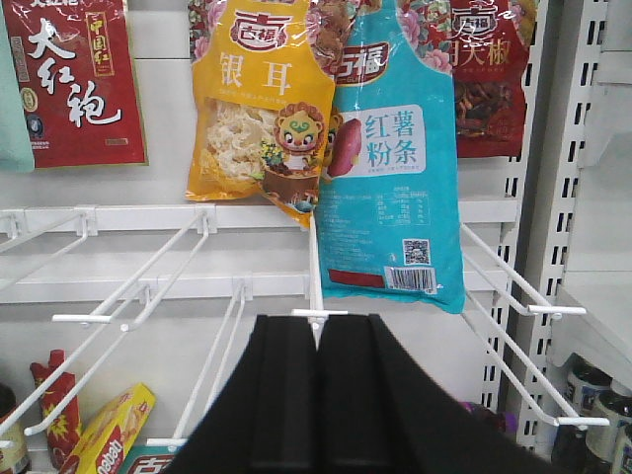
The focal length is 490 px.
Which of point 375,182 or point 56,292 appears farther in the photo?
point 56,292

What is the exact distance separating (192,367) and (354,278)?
304 millimetres

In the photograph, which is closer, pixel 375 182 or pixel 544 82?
pixel 375 182

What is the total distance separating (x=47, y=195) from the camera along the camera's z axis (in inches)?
24.59

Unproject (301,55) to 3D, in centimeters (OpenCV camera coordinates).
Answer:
(-1.6, -17.5, 50.3)

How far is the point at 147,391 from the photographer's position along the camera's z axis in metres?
0.71

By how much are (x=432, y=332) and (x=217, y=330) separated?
317mm

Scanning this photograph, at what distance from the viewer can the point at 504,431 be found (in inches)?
27.71

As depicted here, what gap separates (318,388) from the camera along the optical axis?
92mm

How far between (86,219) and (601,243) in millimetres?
701

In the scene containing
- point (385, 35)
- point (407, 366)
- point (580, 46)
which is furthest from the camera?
point (580, 46)

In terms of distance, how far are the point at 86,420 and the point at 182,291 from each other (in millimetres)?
273

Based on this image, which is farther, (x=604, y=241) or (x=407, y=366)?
(x=604, y=241)

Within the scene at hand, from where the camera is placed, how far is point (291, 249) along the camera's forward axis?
2.180 ft

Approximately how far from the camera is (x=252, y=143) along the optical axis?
550 mm

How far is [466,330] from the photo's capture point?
2.392 feet

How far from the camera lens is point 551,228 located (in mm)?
683

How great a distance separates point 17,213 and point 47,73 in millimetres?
187

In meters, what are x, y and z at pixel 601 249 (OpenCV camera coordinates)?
(0.405, 0.036, 0.696)

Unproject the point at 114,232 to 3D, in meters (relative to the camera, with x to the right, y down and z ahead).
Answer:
(-0.270, 0.011, 0.646)

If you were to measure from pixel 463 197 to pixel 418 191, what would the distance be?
167mm

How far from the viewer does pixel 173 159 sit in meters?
0.62

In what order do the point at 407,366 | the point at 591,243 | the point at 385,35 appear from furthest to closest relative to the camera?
1. the point at 591,243
2. the point at 385,35
3. the point at 407,366
